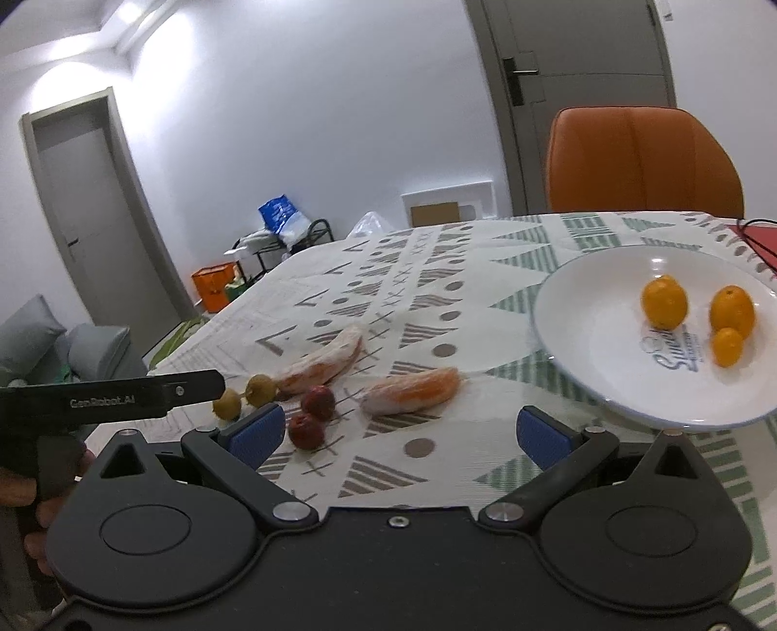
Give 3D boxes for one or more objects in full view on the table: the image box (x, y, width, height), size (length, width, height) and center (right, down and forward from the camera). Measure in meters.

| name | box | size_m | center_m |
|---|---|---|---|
| wrapped orange sausage | [360, 367, 101, 48] | [0.065, 0.016, 0.019] | [0.014, 0.052, 0.228] |

